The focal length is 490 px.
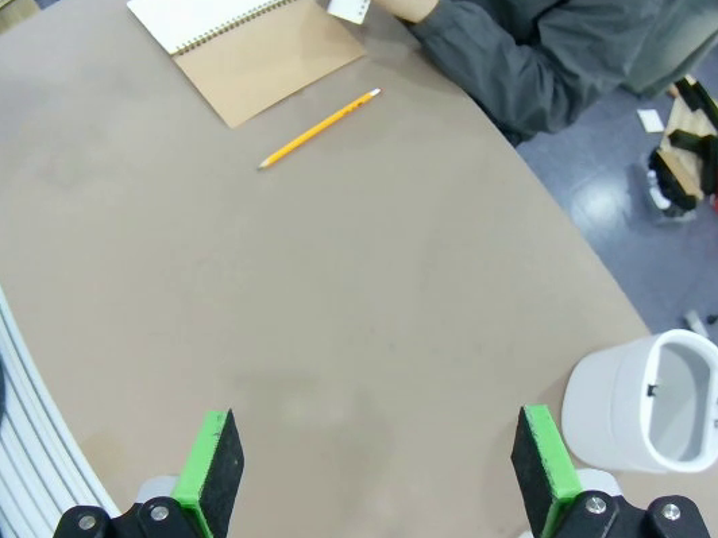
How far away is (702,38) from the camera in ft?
4.65

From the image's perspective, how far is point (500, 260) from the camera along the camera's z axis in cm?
53.0

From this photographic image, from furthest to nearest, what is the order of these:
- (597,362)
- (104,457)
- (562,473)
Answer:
(597,362) → (104,457) → (562,473)

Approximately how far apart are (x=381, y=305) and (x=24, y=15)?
163.8 cm

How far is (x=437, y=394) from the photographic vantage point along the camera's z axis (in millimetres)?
475

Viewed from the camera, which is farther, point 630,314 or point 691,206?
point 691,206

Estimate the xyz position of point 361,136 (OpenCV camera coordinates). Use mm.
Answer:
(1, -152, 551)

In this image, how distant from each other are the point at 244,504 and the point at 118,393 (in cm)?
16.2

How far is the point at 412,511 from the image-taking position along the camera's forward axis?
1.425 feet

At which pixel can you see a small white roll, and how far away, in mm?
(348, 0), 522 mm

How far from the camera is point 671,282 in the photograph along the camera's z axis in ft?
5.42

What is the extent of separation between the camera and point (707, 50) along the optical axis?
58.52 inches

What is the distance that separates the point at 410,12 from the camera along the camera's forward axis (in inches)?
20.44

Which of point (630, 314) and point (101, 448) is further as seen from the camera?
point (630, 314)

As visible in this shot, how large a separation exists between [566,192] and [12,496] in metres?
1.81

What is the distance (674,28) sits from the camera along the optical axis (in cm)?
144.7

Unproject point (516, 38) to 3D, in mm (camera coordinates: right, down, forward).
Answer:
(210, -315, 593)

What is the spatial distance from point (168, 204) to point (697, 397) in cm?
59.9
